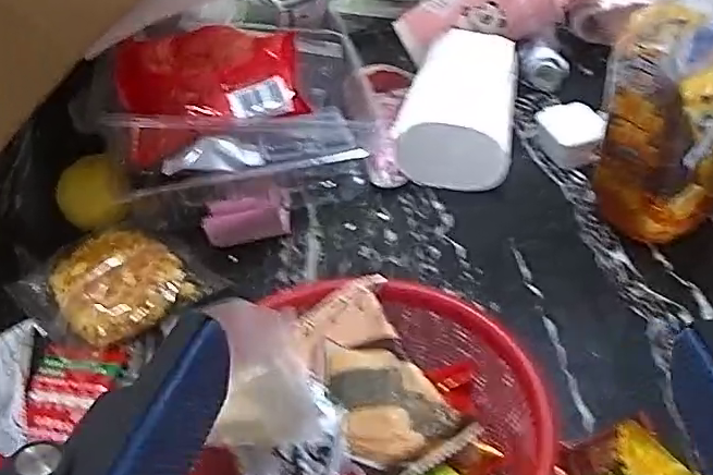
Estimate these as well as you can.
With the gripper camera view in mind, would the white paper roll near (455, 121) be narrower than 5.3 cm?
Nope
To bring the white paper roll over to the round red plastic basket near (413, 308), does the robot need to move it down or up in the image?
Down
